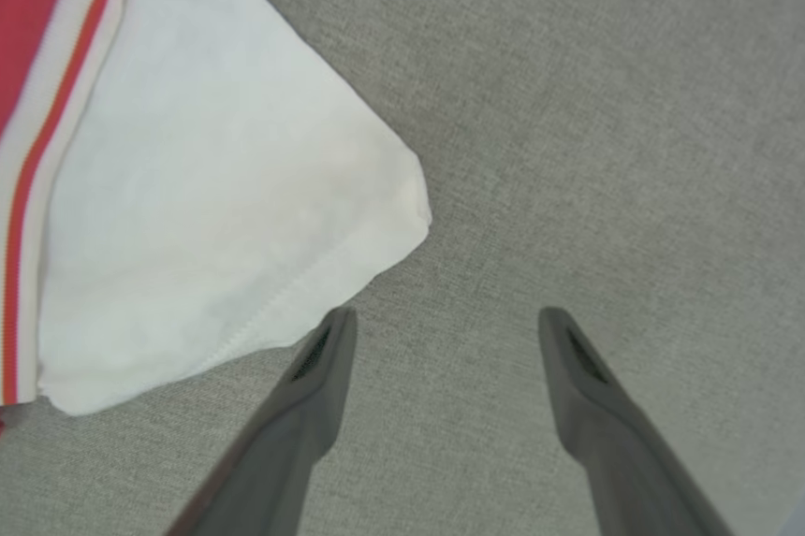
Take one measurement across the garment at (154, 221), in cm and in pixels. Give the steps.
Actual size ≈ 12.7 cm
Opposite edges: (39, 332), (322, 61)
Apparent size = √((322 − 39)² + (332 − 61)²) = 392 px
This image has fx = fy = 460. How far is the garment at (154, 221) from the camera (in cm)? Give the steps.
Distance = focal length × actual size ÷ apparent size = 460 × 12.7 ÷ 392 = 14.9 cm
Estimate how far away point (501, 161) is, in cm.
16.1
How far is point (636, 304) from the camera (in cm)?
18.7
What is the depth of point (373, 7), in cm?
14.1
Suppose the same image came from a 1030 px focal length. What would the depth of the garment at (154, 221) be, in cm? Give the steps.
Distance = focal length × actual size ÷ apparent size = 1030 × 12.7 ÷ 392 = 33.4 cm
